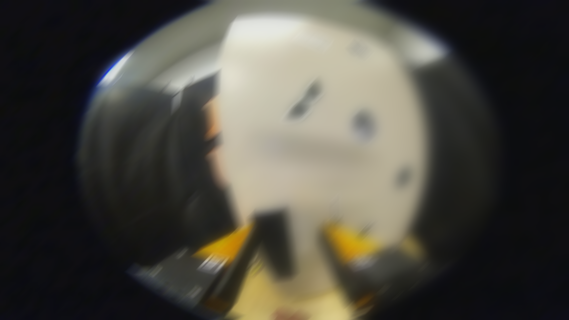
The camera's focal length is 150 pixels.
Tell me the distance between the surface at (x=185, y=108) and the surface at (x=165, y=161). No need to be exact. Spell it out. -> Forty-two centimetres
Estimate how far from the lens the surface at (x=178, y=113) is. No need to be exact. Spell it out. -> Seventy-three centimetres
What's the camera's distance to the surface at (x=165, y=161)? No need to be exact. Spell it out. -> Sixty-nine centimetres
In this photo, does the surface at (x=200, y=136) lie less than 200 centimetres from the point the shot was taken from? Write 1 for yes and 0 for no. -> 1
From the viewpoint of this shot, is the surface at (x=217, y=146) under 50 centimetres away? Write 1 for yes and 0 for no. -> 0
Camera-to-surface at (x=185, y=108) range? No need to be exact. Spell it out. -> Seventy-two centimetres
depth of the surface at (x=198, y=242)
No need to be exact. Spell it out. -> Seventy-five centimetres
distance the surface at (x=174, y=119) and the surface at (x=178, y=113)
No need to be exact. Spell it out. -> Six centimetres
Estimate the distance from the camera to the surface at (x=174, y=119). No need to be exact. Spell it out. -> Seventy-four centimetres
